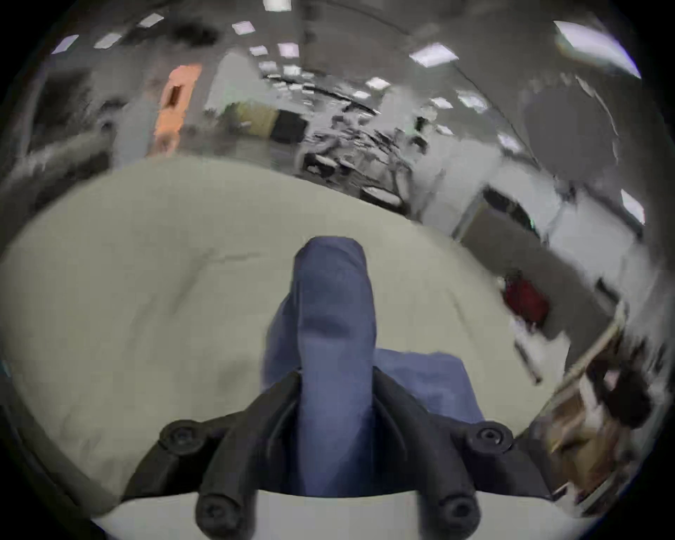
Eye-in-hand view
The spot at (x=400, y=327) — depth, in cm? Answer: About 33.8 centimetres from the camera.
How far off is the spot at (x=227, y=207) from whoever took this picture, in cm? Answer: It's 46.0 centimetres away.
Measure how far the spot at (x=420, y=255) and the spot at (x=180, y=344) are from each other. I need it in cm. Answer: About 72.2 centimetres, straight-line.
